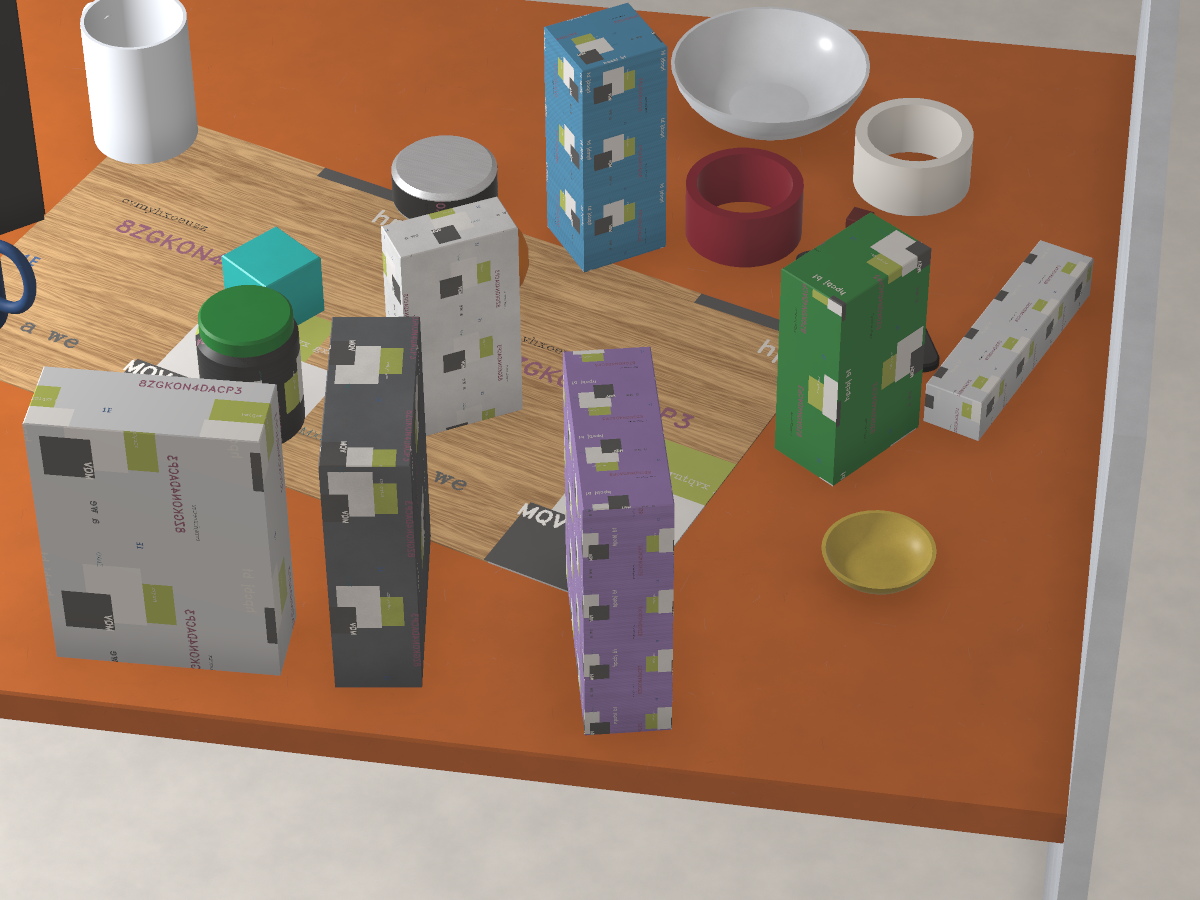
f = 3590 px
Query: What distance separates the box @ (606, 136) from the camera?
Result: 2.75 m
Query: What's the depth of the bowl @ (878, 551) in this frame?
Result: 2.58 m
Query: is the camera less than 4 m away from point (913, 335)
Write 1 for yes and 0 for no.
Result: 1
Query: How far away does point (357, 258) sit from the point where this was shot?
Result: 2.84 m
Query: What's the spatial distance between point (913, 335) and the box @ (606, 136)?
Result: 0.30 m
